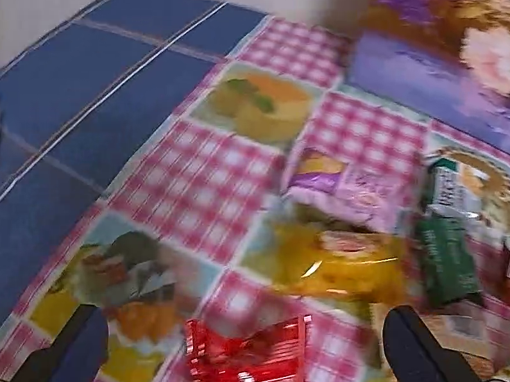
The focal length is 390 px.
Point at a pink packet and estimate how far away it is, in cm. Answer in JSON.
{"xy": [357, 195], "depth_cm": 31.2}
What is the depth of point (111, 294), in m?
0.29
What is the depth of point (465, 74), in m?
0.37
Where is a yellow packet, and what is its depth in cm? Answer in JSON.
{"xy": [321, 262], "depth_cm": 26.7}
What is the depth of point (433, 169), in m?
0.35
